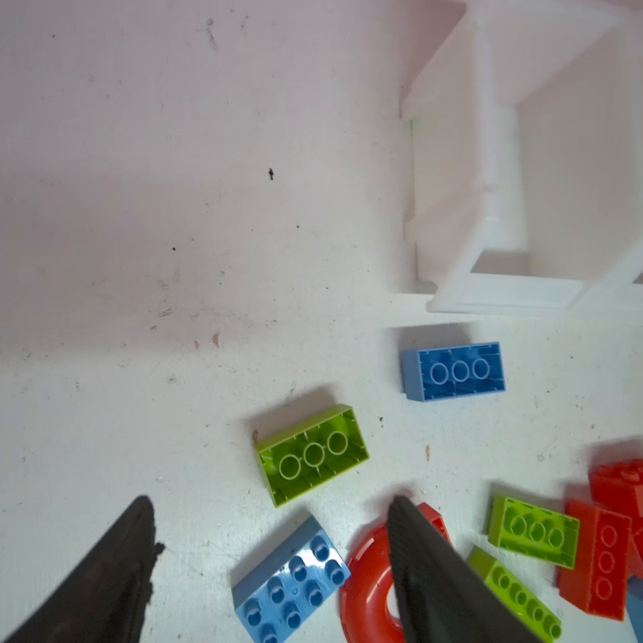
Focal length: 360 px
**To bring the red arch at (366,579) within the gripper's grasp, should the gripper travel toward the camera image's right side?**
Yes.

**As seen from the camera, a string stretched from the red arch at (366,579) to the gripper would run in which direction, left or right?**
Left.

